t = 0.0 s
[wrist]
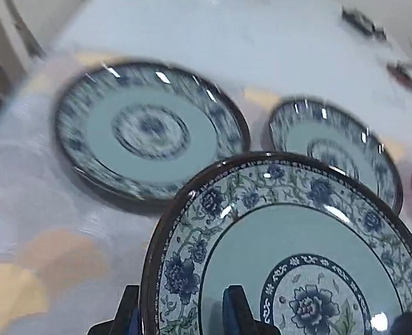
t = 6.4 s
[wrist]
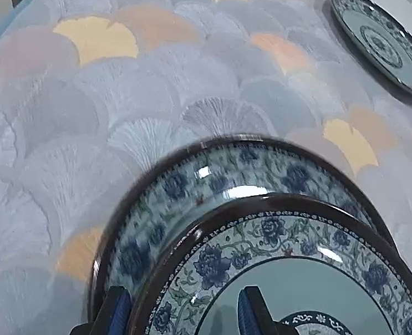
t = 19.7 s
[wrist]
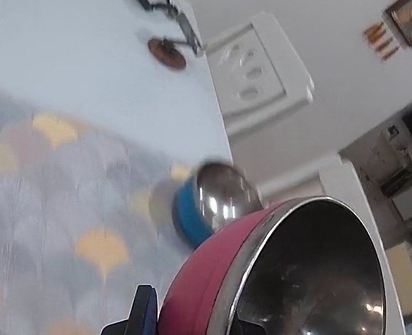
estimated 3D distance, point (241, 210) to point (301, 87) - 0.349 metres.
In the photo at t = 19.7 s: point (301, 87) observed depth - 0.667 metres.
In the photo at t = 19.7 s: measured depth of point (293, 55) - 0.715 metres.
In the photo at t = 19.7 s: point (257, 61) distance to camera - 0.787 metres.
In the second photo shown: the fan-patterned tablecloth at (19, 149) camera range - 0.145 metres.
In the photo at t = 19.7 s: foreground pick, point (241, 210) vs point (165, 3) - Point (241, 210).
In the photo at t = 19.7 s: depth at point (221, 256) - 0.101 metres.
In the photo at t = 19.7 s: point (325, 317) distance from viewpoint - 0.154 metres.
